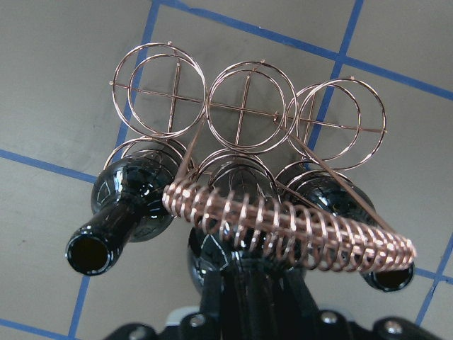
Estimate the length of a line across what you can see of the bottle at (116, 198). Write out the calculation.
Physical size ≈ 6.7 cm
Opposite edges: (99, 173), (146, 240)
Size in the image = sqrt((146 - 99)^2 + (240 - 173)^2) = 82 px
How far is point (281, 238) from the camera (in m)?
0.117
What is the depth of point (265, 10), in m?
0.400
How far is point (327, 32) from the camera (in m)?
0.406
